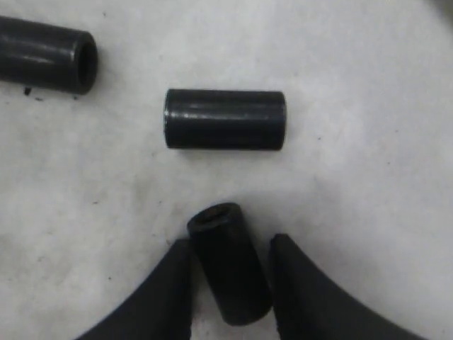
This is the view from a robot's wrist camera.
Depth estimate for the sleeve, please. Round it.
10 centimeters
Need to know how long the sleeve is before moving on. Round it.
4 centimeters
